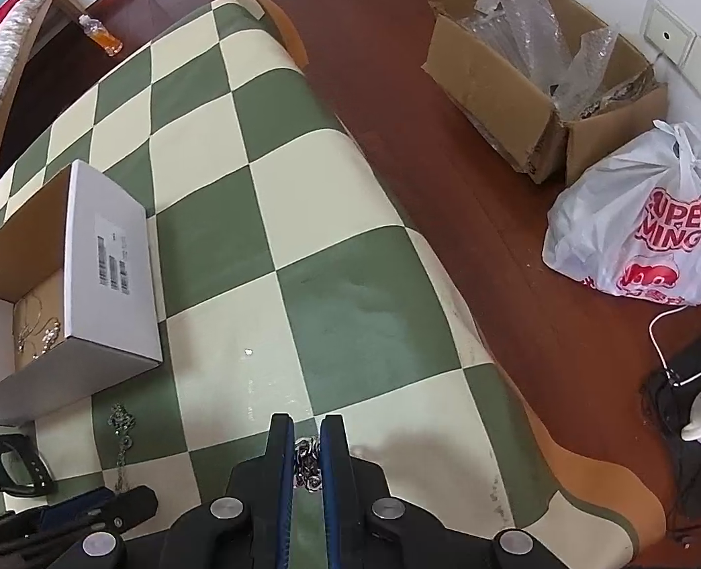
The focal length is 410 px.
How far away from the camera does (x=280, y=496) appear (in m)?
0.076

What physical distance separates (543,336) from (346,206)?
485 mm

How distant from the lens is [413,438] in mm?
177

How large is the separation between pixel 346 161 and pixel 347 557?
21.2 centimetres

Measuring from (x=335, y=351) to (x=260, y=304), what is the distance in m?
0.050

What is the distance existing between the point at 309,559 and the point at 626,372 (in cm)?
58.0

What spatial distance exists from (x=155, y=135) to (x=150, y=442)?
0.774 feet

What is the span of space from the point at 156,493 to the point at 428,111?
2.614 feet

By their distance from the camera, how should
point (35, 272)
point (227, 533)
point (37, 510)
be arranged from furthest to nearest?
1. point (35, 272)
2. point (37, 510)
3. point (227, 533)

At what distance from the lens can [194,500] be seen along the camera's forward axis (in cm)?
19.1

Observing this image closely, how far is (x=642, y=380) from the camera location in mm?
518

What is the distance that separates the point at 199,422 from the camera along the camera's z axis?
0.205m

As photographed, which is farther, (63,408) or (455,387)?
(63,408)

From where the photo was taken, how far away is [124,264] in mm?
217

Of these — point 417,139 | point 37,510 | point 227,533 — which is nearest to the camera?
point 227,533

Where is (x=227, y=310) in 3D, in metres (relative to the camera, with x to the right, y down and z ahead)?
(-0.068, 0.014, 0.223)

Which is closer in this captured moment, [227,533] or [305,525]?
[227,533]

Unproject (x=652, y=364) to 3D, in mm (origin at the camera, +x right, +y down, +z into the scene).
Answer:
(484, 110, 520)

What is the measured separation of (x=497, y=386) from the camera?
186 millimetres

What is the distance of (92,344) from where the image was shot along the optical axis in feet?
0.563

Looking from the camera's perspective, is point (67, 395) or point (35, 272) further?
point (35, 272)

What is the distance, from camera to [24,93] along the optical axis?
151.5 cm

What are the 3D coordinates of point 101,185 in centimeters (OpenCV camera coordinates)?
(-15.1, -6.5, 21.7)
